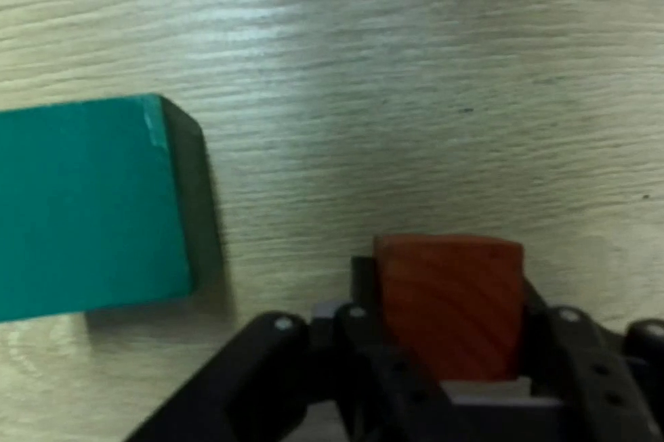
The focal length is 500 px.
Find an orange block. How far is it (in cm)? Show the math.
Position in the image: (450, 304)
Endpoints: (381, 307), (524, 308)
Size in the image = sqrt((524 - 381)**2 + (308 - 307)**2) = 143 px
Real size ~ 3.9 cm
Distance = focal length * real size / size in the image = 500 * 3.9 / 143 = 13.6 cm
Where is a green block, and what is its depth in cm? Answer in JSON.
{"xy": [70, 209], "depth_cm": 11.8}
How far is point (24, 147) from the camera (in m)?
0.12
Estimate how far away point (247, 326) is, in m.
0.12
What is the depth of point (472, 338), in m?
0.14
